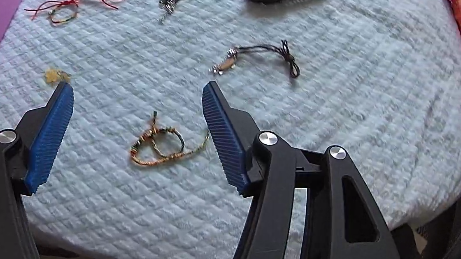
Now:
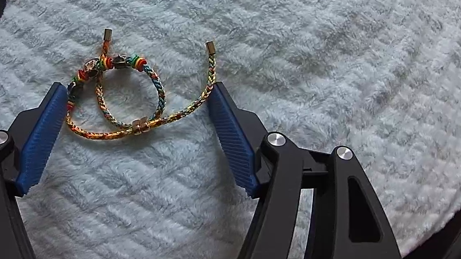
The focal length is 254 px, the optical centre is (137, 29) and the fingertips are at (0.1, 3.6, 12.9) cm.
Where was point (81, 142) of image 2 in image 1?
[136, 165]
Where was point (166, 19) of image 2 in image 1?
[182, 111]
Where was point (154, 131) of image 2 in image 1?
[178, 160]
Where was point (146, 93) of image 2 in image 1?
[171, 145]
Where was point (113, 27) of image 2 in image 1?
[157, 111]
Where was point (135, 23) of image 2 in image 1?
[167, 111]
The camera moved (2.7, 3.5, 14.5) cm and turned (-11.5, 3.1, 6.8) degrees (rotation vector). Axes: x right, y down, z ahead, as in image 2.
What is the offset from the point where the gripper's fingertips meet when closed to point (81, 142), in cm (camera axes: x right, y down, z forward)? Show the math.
Match in image 1: (136, 165)
Lens distortion: too large to triangulate
Depth by eye ≈ 11.6 cm
Right of the camera ≈ -2.8 cm
Down from the camera ≈ 5.7 cm
Offset = (right, down, depth) − fingertips = (-2.8, 5.7, 11.6) − (0.1, 3.6, 12.9) = (-2.9, 2.1, -1.3) cm
Would the fingertips close on that exact spot? maybe
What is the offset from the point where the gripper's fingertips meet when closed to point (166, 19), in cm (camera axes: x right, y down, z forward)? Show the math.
Match in image 1: (182, 111)
Lens distortion: too large to triangulate
Depth by eye ≈ 13.6 cm
Right of the camera = (x − centre x) × depth ÷ focal length = (166 − 137) × 13.6 ÷ 254 = 1.6 cm
Down from the camera = (y − centre y) × depth ÷ focal length = (19 − 29) × 13.6 ÷ 254 = -0.5 cm
Offset = (right, down, depth) − fingertips = (1.6, -0.5, 13.6) − (0.1, 3.6, 12.9) = (1.5, -4.1, 0.7) cm
Would the fingertips close on that exact spot? no
